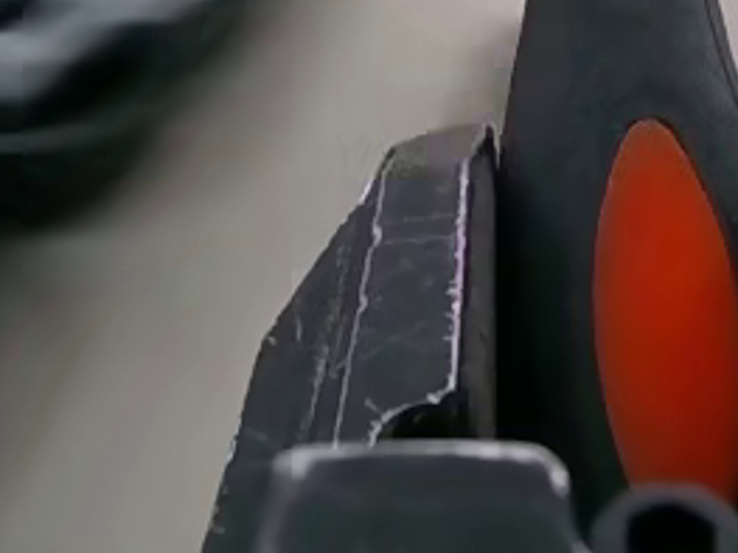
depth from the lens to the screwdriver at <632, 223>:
8cm
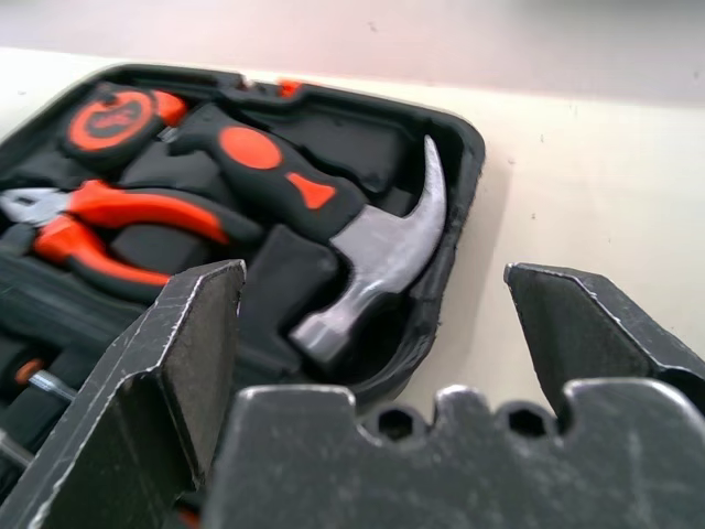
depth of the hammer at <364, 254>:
17cm
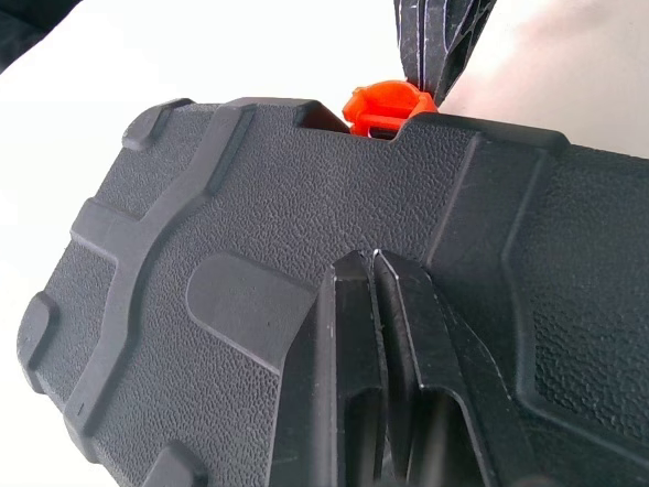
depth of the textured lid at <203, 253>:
13cm
